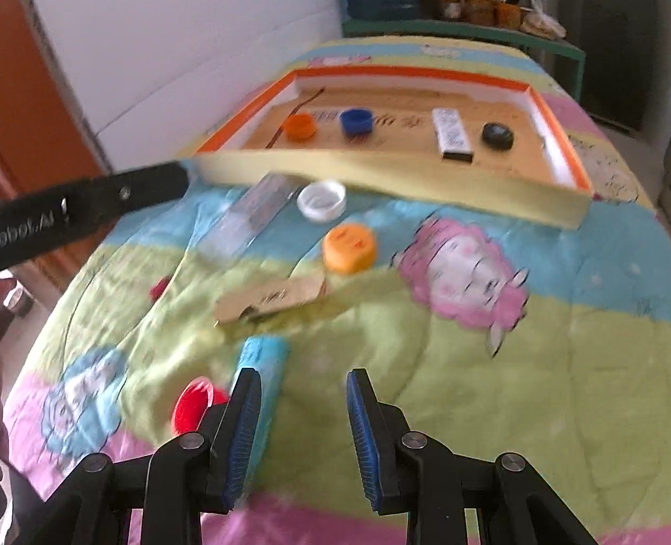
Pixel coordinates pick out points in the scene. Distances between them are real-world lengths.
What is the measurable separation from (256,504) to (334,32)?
3.484 feet

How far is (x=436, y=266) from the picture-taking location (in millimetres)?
178

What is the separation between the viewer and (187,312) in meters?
0.18

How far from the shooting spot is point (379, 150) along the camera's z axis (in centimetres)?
25.9

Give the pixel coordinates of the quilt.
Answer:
[499, 397]

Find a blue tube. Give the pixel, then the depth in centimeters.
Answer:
[265, 354], 14.5 centimeters

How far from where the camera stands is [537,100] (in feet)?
0.88

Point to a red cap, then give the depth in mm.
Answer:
(193, 408), 134 mm

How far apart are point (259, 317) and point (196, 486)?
108 millimetres

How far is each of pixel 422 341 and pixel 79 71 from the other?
0.35 m

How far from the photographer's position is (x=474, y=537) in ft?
0.30

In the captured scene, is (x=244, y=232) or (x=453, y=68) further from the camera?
(x=453, y=68)

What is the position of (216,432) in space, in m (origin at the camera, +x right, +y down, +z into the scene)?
(-0.032, 0.043, 0.078)

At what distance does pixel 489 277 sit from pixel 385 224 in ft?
0.24

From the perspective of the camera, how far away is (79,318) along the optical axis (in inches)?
7.28

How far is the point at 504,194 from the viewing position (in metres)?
0.19

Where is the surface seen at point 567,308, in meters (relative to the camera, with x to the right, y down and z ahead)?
(0.130, 0.018, 0.150)

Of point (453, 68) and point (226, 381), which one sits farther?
point (453, 68)

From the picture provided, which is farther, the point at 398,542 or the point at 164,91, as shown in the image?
the point at 164,91

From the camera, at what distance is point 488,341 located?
5.73 inches
